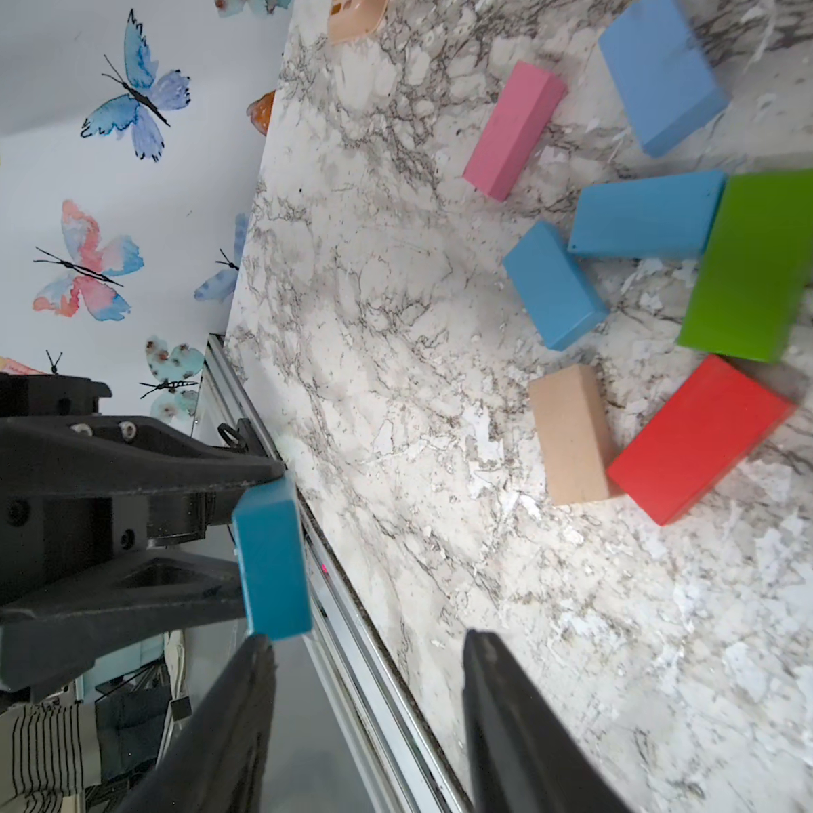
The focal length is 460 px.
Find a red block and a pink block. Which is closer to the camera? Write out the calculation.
Red block: at (701, 439), depth ≈ 17.3 cm
Pink block: at (512, 131), depth ≈ 24.9 cm
Depths: 17.3 < 24.9
Closer to the camera: red block
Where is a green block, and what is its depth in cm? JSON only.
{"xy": [761, 264], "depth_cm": 16.0}
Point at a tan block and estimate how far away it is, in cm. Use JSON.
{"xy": [574, 433], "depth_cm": 21.4}
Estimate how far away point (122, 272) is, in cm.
63.9
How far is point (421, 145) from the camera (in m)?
0.33
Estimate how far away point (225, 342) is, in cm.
67.5
